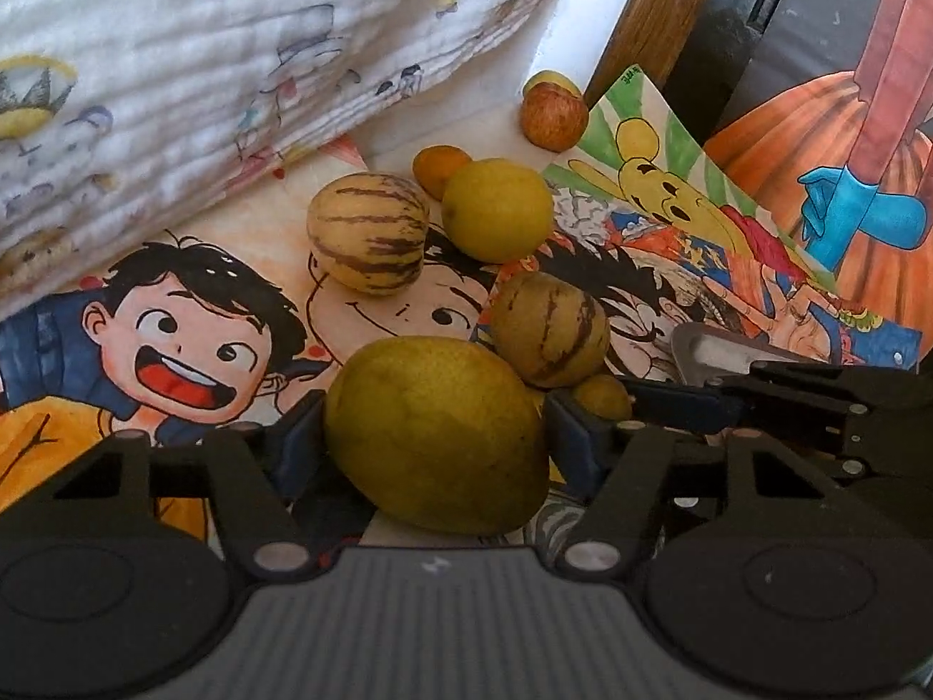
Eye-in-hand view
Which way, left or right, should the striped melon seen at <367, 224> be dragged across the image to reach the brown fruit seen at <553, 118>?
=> right
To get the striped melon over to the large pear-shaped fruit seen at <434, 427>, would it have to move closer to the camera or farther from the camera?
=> closer
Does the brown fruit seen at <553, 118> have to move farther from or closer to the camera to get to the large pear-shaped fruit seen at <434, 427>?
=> closer
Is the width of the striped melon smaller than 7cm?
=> Yes
